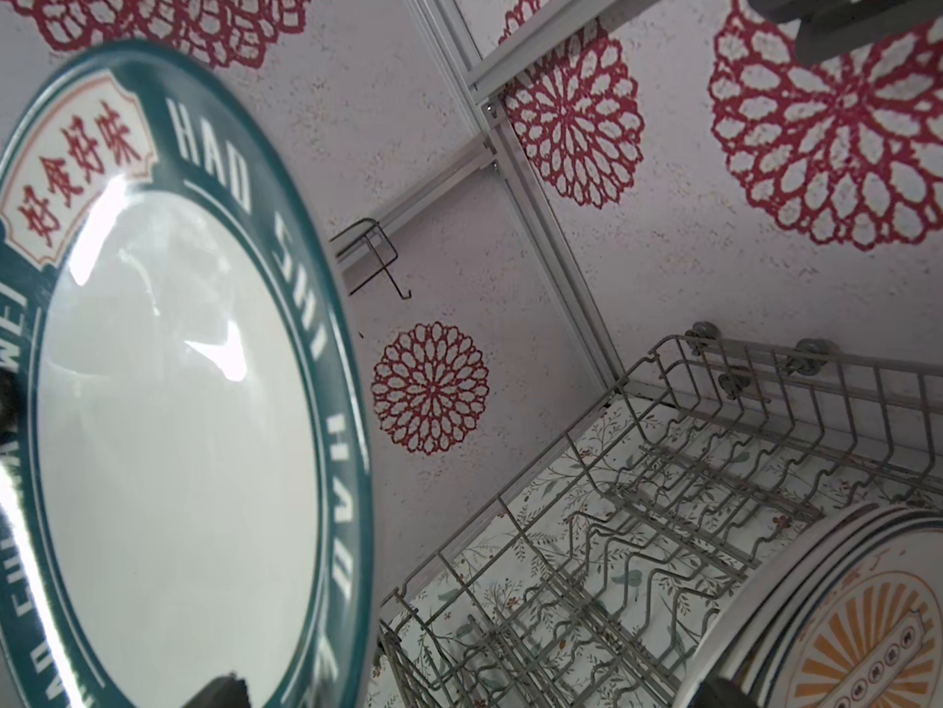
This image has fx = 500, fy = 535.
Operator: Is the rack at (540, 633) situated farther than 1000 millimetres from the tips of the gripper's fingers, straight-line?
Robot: no
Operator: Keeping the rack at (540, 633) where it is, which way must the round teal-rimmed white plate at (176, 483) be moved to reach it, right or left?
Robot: right
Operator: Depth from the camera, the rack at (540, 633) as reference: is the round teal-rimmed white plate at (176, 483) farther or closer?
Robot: closer
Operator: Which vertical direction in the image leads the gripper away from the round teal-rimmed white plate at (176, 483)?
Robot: down
